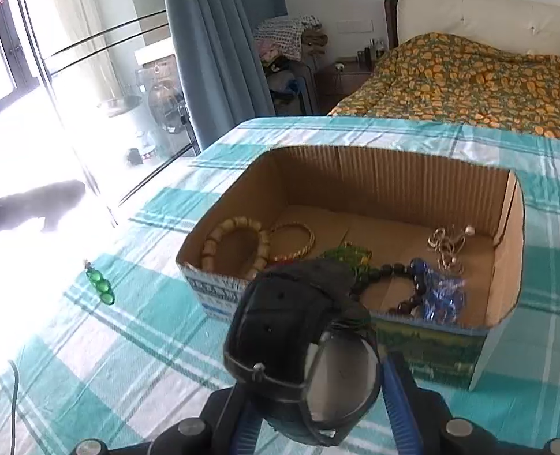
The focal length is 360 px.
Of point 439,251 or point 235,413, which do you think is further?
point 439,251

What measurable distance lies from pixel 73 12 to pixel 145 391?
3213 millimetres

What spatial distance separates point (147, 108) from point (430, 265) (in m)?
2.794

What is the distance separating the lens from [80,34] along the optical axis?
2.355 m

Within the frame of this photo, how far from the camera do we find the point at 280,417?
0.093m

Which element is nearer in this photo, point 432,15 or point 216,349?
point 216,349

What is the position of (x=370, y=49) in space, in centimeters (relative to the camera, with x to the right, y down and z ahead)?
(60.0, -129.0, 224.8)

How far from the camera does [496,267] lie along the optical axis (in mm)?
307

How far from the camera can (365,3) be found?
2.049 m

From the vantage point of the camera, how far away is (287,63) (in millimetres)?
2189

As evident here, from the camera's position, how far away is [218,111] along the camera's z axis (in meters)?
1.837

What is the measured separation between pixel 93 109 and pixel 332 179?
2.981m

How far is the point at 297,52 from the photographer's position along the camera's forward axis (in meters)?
2.149

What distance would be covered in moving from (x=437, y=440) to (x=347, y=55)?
2692mm

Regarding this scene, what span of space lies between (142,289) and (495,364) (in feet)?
1.340

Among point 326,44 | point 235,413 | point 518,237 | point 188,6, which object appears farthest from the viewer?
point 326,44

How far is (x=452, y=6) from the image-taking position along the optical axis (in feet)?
5.408

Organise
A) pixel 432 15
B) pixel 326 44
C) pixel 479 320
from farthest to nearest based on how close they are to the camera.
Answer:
pixel 326 44, pixel 432 15, pixel 479 320

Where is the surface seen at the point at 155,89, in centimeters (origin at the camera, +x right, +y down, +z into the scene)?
(-95.8, -105.8, 243.9)

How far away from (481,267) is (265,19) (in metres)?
2.573

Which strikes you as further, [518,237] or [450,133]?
[450,133]

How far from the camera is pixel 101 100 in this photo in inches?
106.38

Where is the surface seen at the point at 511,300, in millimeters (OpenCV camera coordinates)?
(161, 48, 206)
